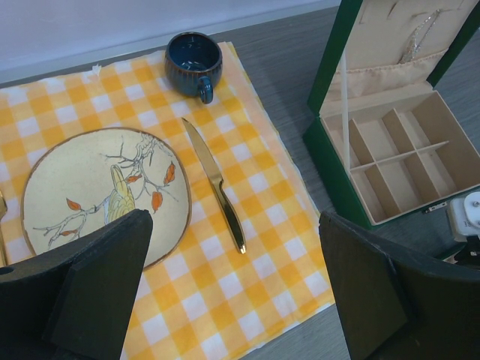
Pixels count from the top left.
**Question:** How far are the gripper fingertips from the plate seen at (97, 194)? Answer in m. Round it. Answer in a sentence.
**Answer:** The distance separating the plate from the fingertips is 0.28 metres.

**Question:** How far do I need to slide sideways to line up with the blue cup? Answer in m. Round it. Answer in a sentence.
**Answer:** The lateral move that lines the hand up with the blue cup is 0.07 metres left.

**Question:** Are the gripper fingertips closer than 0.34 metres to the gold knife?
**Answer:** Yes

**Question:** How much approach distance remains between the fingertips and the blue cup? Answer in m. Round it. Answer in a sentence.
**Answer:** Looking down the gripper's axis, the fingertips are behind the blue cup by 0.36 metres.

